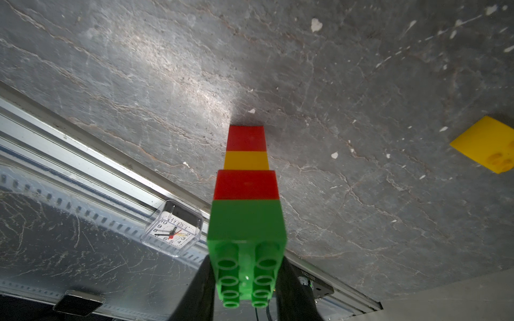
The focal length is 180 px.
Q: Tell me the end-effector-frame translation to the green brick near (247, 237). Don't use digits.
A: Left zero centimetres, up three centimetres and back one centimetre.
